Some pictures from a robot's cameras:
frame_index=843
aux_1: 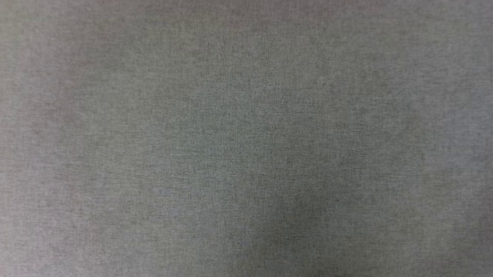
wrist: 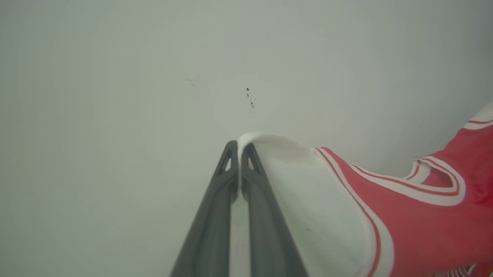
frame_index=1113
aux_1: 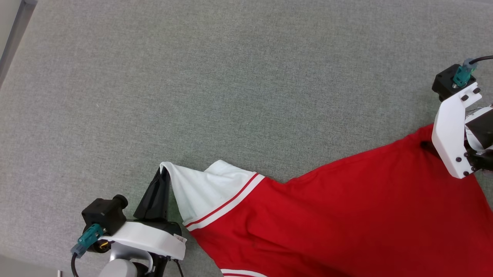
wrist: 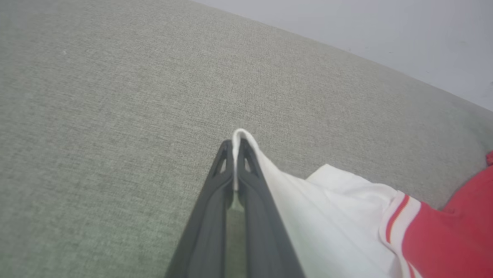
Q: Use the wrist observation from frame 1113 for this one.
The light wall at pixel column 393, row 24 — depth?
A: Approximately 49.8 cm
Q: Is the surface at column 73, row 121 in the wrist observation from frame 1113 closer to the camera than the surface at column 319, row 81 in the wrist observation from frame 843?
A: Yep
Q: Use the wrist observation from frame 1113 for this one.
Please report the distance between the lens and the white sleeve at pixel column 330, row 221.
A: Approximately 13.8 cm
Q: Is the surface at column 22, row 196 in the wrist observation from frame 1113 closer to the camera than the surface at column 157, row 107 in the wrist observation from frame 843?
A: Yep
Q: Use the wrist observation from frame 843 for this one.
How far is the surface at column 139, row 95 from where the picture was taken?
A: Approximately 34.1 cm
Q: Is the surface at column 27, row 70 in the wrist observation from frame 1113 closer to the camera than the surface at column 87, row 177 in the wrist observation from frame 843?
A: Yep
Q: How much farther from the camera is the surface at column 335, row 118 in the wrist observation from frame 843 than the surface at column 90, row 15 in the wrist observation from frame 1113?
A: 15.3 cm
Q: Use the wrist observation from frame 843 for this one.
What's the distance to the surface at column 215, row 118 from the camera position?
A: Approximately 33.6 cm
